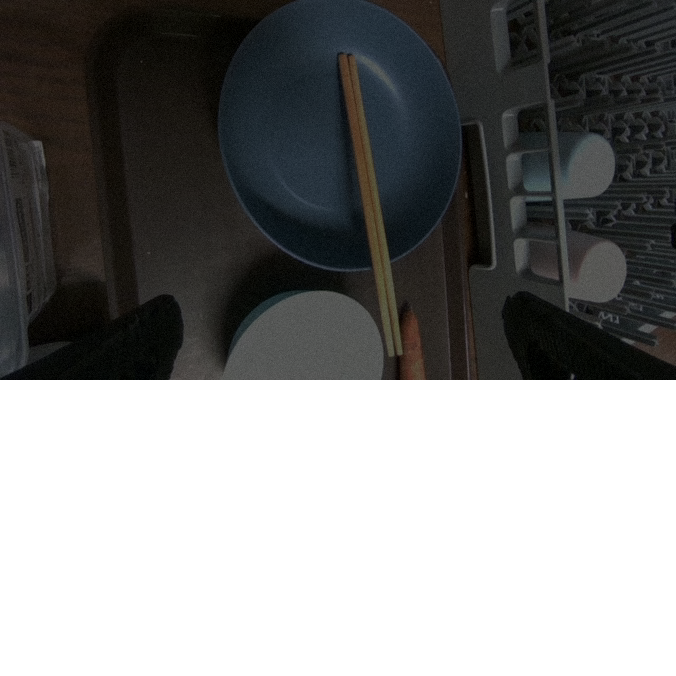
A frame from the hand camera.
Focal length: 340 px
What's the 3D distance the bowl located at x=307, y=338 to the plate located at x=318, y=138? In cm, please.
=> 16.3
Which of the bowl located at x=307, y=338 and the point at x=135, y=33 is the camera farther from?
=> bowl located at x=307, y=338
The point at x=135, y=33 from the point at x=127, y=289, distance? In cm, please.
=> 17.3
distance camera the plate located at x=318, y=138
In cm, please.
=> 28.9
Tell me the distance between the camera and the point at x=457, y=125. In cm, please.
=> 29.6
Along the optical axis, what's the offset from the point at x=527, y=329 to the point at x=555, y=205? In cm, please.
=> 20.0
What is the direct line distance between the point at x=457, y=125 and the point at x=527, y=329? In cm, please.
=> 23.8
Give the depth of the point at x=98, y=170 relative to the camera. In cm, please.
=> 22.0
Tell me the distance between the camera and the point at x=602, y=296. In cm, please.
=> 30.3
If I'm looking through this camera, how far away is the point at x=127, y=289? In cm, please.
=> 22.6
